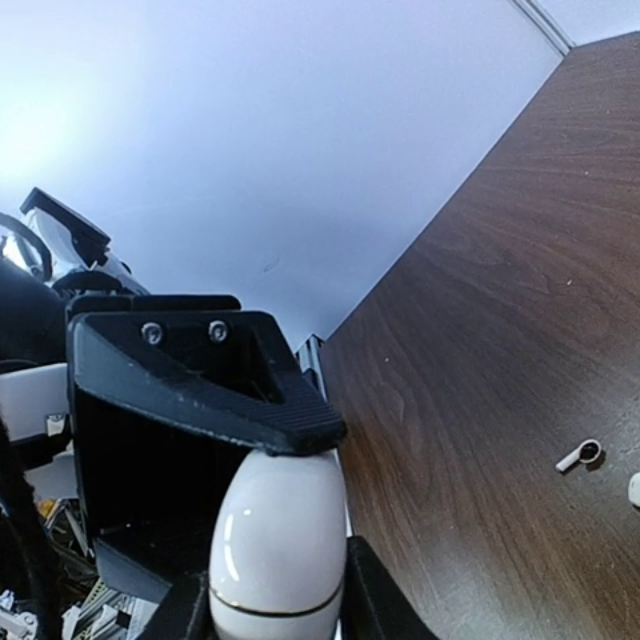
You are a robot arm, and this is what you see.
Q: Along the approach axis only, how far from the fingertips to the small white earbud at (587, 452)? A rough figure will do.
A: Roughly 0.11 metres.
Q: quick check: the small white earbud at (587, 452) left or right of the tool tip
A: Right, no doubt.
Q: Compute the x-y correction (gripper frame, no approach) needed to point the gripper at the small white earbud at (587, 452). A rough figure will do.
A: It's 0.19 metres right and 0.08 metres down in the gripper's frame.
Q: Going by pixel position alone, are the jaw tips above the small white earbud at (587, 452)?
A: No.
